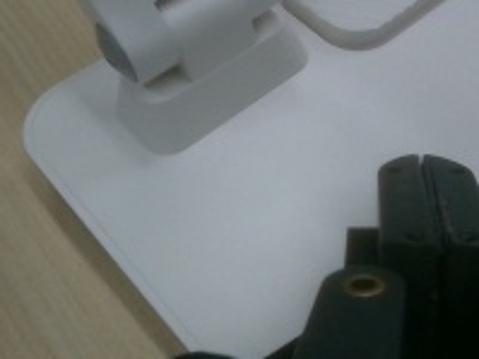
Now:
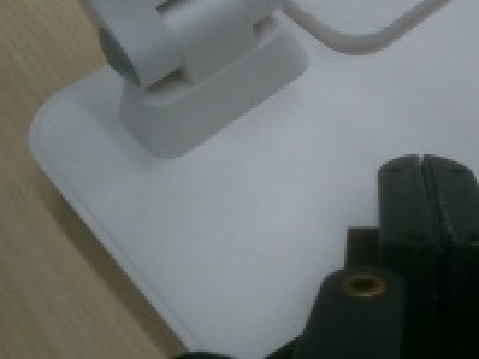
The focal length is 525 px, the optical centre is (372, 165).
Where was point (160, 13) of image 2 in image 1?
[158, 8]
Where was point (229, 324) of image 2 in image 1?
[228, 323]
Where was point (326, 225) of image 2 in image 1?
[325, 224]
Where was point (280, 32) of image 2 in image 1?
[279, 27]
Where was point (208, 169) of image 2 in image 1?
[206, 167]
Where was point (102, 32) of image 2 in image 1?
[98, 27]
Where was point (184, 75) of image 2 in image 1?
[182, 71]
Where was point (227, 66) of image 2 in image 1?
[226, 62]
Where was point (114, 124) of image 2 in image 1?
[110, 119]
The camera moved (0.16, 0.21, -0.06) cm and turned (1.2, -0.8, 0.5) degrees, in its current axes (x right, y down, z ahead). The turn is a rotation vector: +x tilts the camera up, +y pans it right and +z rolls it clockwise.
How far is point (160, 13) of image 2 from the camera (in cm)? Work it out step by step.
Same point in image 1: (158, 8)
Lens distortion: small
Corrected for the turn = (158, 8) rotated by (-1.2, 0.8, -0.5) degrees = (166, 23)
Shift in y = 23 - 13 = 10 px
Pixels from centre = 23 - 165 = -142 px
Depth = (focal length × move down - pixels from centre × move ahead) / shift = (525 × 0.21 - (-142) × (-0.06)) / 10 = (110.25 - 8.52) / 10 = 101.73 / 10 = 10.2 cm
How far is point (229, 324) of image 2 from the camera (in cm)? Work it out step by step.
Same point in image 1: (228, 323)
Lens distortion: small
Corrected for the turn = (228, 323) rotated by (-1.2, 0.8, -0.5) degrees = (236, 336)
Shift in y = 336 - 324 = 12 px
Pixels from centre = 336 - 165 = 171 px
Depth = (focal length × move down - pixels from centre × move ahead) / shift = (525 × 0.21 - 171 × (-0.06)) / 12 = (110.25 - (-10.26)) / 12 = 120.51 / 12 = 10.0 cm
